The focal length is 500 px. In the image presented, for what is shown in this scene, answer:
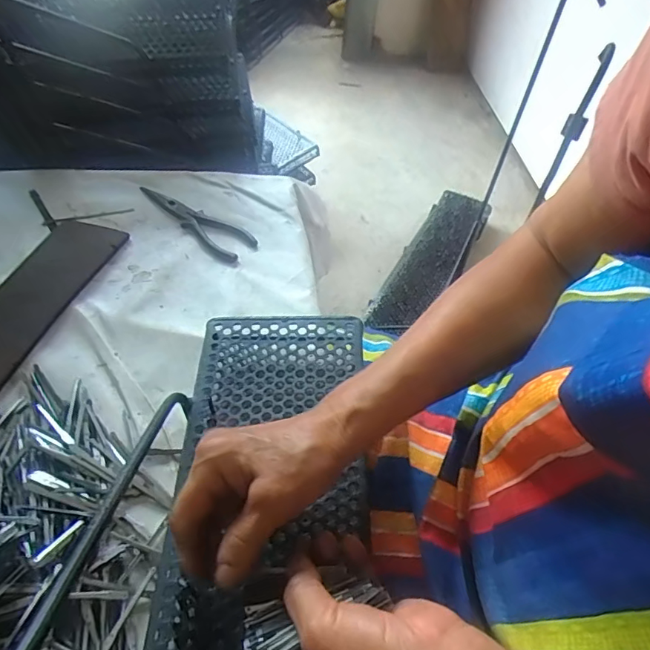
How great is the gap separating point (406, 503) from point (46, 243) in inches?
20.33

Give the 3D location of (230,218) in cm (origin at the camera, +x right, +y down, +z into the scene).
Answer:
(-12.6, -14.2, 66.4)

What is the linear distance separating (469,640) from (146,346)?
0.41 m

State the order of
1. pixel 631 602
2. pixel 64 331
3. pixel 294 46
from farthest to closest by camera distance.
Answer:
pixel 294 46 → pixel 64 331 → pixel 631 602

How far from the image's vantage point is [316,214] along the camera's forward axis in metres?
0.82

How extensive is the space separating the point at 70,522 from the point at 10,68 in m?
0.53

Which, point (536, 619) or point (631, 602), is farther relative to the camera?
point (536, 619)

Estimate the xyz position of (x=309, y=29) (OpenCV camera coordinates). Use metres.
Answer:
(-0.074, -1.438, 2.420)

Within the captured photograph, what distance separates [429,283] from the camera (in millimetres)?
1258

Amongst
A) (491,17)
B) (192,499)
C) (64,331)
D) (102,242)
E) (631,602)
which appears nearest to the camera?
(631,602)

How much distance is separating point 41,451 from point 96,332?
14.0 centimetres

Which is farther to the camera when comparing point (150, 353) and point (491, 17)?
point (491, 17)

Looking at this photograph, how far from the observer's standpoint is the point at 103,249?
0.60 m

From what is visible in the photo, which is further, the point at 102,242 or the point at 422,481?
the point at 102,242

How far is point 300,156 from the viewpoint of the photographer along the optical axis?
54.76 inches

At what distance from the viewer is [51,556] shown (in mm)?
373

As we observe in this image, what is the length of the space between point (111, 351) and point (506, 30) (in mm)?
1773

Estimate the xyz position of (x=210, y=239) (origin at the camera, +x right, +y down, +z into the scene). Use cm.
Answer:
(-14.7, -11.0, 63.6)

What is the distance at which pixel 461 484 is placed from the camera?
368mm

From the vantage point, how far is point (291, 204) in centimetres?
68.4

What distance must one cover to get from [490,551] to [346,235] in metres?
1.23

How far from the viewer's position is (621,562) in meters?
0.20

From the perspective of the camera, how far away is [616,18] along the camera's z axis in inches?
45.96
